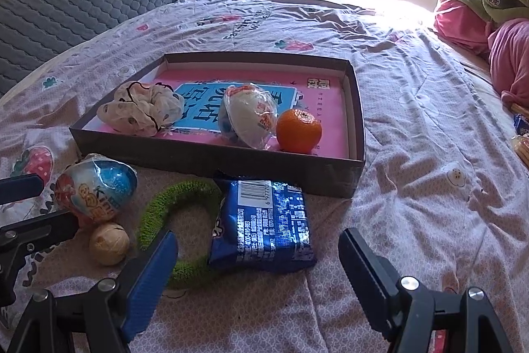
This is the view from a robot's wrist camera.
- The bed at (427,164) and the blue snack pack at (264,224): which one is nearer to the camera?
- Pretty sure it's the blue snack pack.
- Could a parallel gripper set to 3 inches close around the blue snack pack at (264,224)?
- yes
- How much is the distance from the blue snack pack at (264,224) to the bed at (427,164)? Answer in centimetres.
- Straight line: 18.3 centimetres.
